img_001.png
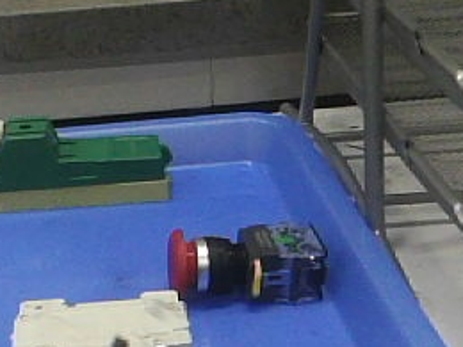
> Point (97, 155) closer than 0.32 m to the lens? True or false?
false
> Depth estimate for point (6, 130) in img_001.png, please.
0.538 m
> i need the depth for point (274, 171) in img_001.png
0.578 m
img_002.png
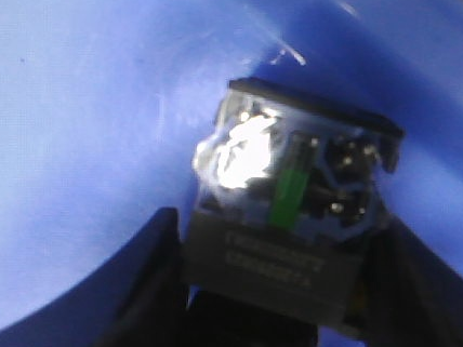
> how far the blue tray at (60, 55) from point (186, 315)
0.066 m
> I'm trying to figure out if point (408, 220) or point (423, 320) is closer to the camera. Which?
point (423, 320)
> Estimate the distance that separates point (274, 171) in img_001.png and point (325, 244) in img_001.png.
0.110 m
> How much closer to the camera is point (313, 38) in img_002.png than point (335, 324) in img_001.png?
0.324 m
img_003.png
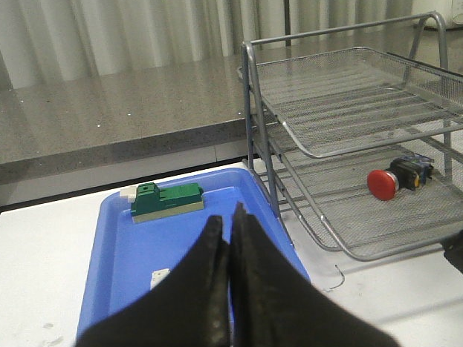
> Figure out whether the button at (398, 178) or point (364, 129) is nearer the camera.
point (364, 129)
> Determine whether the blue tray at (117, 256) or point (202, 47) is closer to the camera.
the blue tray at (117, 256)
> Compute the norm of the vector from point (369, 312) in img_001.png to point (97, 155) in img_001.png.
0.213 m
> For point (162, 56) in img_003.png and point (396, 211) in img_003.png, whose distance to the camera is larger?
point (162, 56) in img_003.png
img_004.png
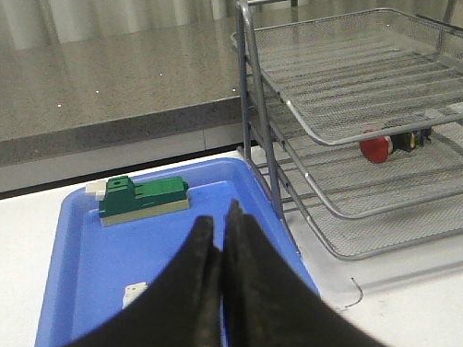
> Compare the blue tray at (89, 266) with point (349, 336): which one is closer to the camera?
point (349, 336)
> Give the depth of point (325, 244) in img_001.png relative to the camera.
0.477 m
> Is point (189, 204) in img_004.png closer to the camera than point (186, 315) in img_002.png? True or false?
false
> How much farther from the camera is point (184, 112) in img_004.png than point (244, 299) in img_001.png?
0.251 m
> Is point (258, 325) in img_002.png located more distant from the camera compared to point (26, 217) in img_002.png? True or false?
false
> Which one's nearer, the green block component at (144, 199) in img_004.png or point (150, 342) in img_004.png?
point (150, 342) in img_004.png
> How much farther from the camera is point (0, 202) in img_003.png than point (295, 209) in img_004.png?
0.096 m
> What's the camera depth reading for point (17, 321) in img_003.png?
0.457 m
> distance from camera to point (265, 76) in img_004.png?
0.495 m
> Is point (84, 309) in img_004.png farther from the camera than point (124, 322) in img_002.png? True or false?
true
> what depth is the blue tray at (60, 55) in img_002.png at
0.126 m
